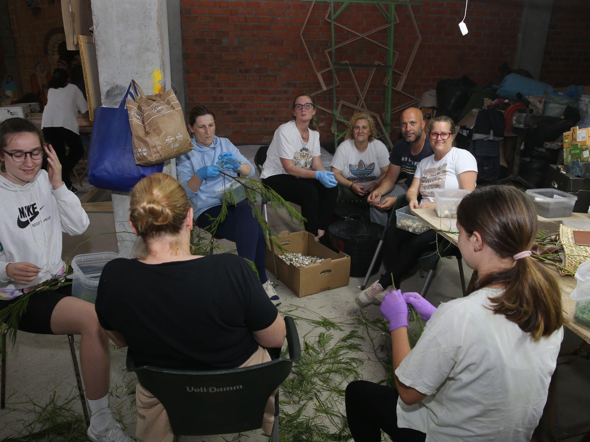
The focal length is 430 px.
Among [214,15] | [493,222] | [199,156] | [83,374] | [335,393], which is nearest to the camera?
[493,222]

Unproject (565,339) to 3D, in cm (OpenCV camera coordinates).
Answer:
(165, 72, 265)

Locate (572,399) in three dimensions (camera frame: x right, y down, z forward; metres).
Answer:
(1.39, 0.89, 2.17)

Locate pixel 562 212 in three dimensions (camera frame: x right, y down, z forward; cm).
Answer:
(143, -5, 232)

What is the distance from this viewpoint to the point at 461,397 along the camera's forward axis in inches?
45.6

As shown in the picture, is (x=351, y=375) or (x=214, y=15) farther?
(x=214, y=15)

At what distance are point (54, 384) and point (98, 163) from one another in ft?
3.83

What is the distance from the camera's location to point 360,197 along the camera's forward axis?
3.69 m

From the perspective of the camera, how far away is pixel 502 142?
584cm

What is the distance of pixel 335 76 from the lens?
612 centimetres

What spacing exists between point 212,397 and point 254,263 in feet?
5.58

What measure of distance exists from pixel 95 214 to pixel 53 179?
271 centimetres

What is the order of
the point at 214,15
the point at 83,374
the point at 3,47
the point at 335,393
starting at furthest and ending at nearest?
1. the point at 3,47
2. the point at 214,15
3. the point at 335,393
4. the point at 83,374

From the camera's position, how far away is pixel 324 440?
1863 millimetres

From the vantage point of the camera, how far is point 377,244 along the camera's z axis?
327cm

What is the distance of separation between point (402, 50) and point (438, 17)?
2.25ft

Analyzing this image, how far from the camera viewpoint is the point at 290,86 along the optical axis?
633 cm

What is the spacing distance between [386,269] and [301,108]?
1514mm

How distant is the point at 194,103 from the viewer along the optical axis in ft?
20.3

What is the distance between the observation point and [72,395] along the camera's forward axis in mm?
2121

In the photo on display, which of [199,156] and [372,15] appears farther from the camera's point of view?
[372,15]

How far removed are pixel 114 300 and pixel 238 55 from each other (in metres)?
5.56

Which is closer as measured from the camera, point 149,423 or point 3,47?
point 149,423
